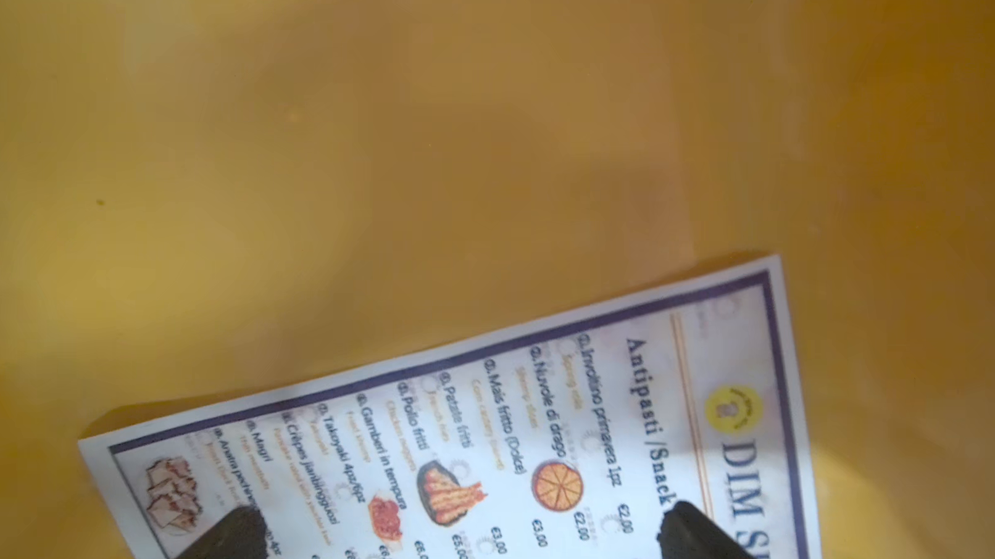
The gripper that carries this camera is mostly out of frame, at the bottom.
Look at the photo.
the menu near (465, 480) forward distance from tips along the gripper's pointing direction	0.027 m
